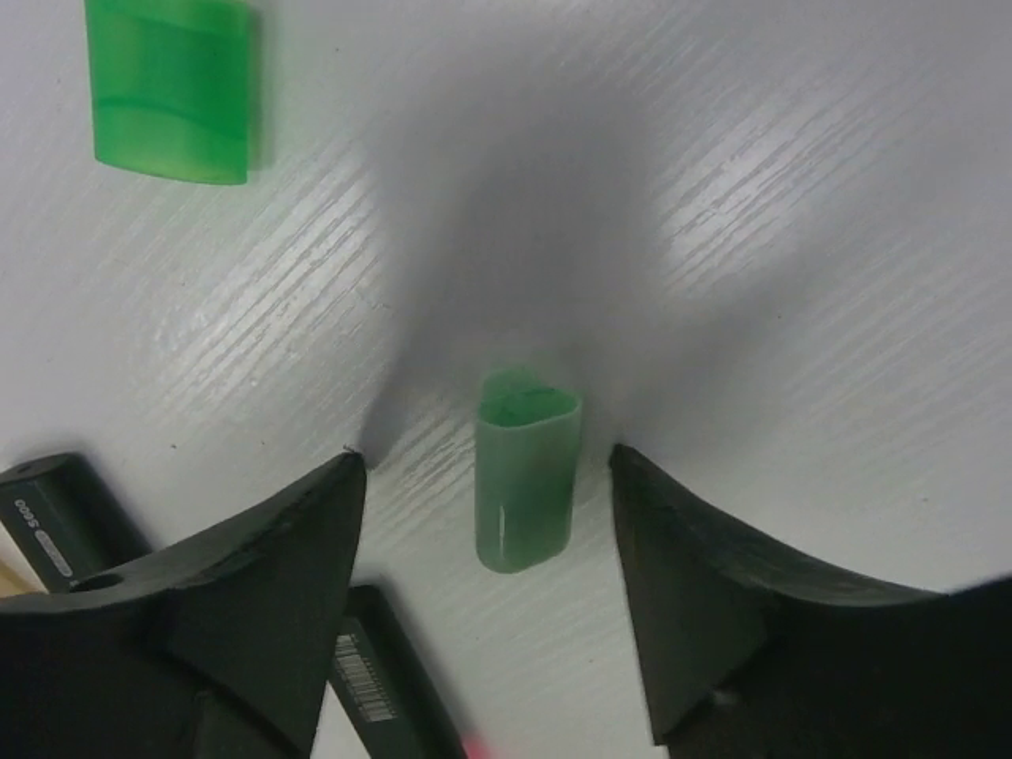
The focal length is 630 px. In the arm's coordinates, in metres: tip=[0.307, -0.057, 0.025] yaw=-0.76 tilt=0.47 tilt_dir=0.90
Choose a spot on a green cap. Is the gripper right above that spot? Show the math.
Green cap: pixel (169, 59)
Spot straight below the gripper: (487, 464)
Gap right in the image ~ -0.049 m
Gap up in the image ~ 0.087 m
Image right, in the arm's axes = (cos(yaw), sin(yaw)) = (cos(-0.76), sin(-0.76)) = (0.725, -0.689)
Image up, in the arm's axes = (-sin(yaw), cos(yaw)) = (0.689, 0.725)
Move = gap right * image right + gap up * image up = -0.049 * (0.725, -0.689) + 0.087 * (0.689, 0.725) = (0.024, 0.097) m
Goal = tip + move = (0.307, -0.057) + (0.024, 0.097) = (0.331, 0.040) m
Length of the move = sqrt(0.024**2 + 0.097**2) = 0.100 m
Lined up (within 0.02 m)? 0.100 >= 0.02, so no
